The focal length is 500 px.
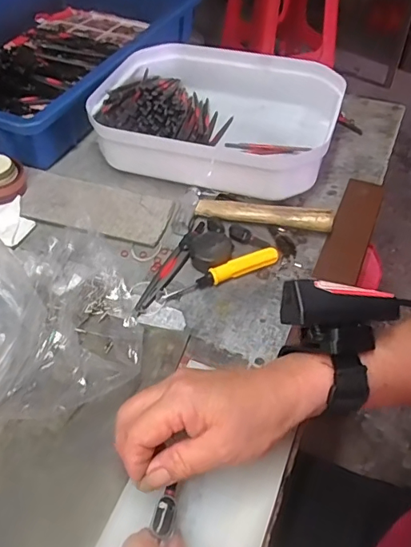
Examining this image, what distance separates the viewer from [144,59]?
2.089ft

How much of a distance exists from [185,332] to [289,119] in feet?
1.155

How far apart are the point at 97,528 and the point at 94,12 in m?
0.836

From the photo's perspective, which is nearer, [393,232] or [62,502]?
[62,502]

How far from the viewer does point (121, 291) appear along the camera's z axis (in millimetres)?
427

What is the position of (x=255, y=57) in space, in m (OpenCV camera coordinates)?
(0.064, -0.275, 0.624)

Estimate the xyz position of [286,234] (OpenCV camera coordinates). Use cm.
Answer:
(8.0, -3.9, 49.7)

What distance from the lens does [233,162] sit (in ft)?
1.610

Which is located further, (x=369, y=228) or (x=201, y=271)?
(x=369, y=228)

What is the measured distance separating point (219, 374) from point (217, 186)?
0.867ft

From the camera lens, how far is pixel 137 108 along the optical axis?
0.580 meters

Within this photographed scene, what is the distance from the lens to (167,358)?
41.0 cm

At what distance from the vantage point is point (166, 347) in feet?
1.361

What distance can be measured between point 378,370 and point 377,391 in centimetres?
1.5

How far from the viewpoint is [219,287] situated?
46.2cm

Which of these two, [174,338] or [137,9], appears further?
[137,9]

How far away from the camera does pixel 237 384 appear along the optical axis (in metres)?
0.308

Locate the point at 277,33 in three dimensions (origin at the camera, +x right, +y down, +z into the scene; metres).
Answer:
(0.292, -0.982, 1.993)

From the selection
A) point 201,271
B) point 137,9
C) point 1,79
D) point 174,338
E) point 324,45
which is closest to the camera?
point 174,338

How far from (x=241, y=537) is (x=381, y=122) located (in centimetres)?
52.7

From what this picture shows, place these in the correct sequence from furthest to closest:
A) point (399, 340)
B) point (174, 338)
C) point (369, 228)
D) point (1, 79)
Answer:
point (1, 79) > point (369, 228) > point (174, 338) > point (399, 340)

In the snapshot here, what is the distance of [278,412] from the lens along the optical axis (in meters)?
0.304

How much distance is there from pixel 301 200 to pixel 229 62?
0.229 m
